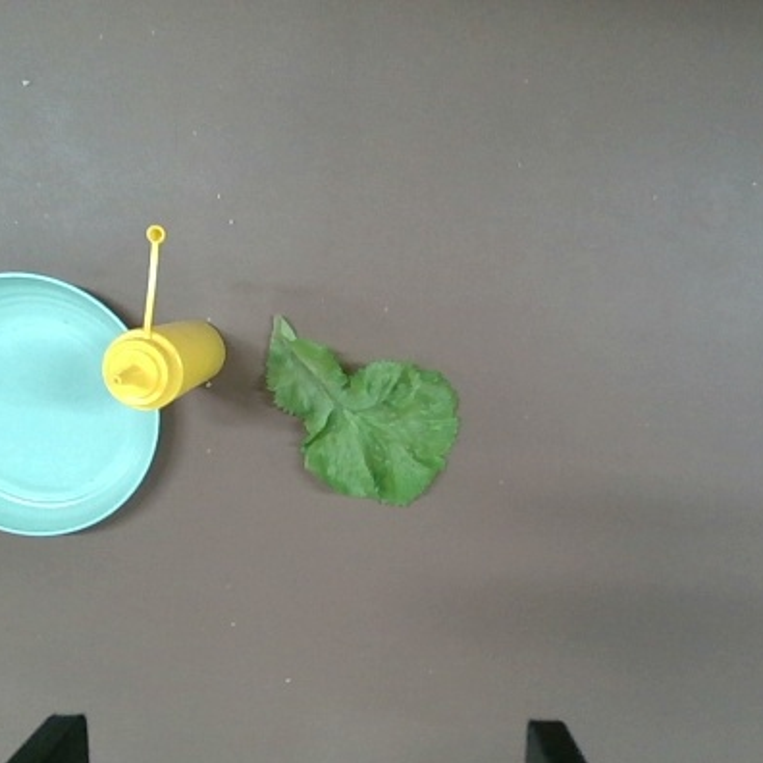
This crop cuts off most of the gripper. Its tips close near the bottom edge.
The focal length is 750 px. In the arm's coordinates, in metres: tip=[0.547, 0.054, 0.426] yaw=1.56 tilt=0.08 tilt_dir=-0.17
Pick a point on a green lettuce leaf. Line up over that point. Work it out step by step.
Green lettuce leaf: at (382, 422)
Going straight down, the gripper lands at: (350, 440)
Offset right in the picture ≈ 0.025 m
Offset up in the picture ≈ 0.013 m
Picture right, in the arm's axes = (cos(yaw), sin(yaw)) = (cos(1.56), sin(1.56)) = (0.011, 1.000)
Picture up, in the arm's axes = (-sin(yaw), cos(yaw)) = (-1.000, 0.011)
Move = offset right × picture right + offset up × picture up = 0.025 × (0.011, 1.000) + 0.013 × (-1.000, 0.011) = (-0.013, 0.025) m
New position = tip + move = (0.547, 0.054) + (-0.013, 0.025) = (0.534, 0.079) m
Length of the move = √((-0.013)² + 0.025²) = 0.028 m
Lined up to begin with (within 0.02 m)? 0.028 ≥ 0.02, so no
